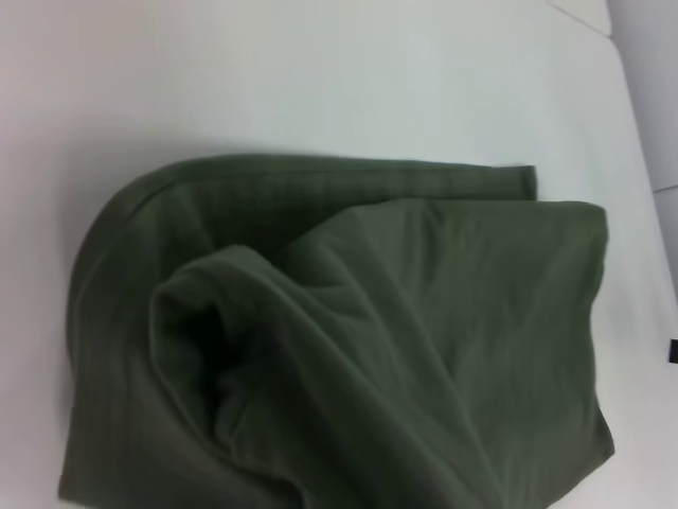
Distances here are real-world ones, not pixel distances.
Euclidean pixel x=304, y=197–pixel x=380, y=21 ... 16.1 cm
Euclidean distance pixel x=369, y=143 to pixel x=68, y=226 ... 20.0 cm
camera proximity pixel x=542, y=306 vs pixel x=304, y=197 ... Pixel x=304, y=197
pixel x=18, y=295 to pixel x=45, y=476 dist ... 6.2 cm
pixel x=369, y=143 depth ... 39.2 cm
pixel x=380, y=21 camera distance ... 42.8 cm
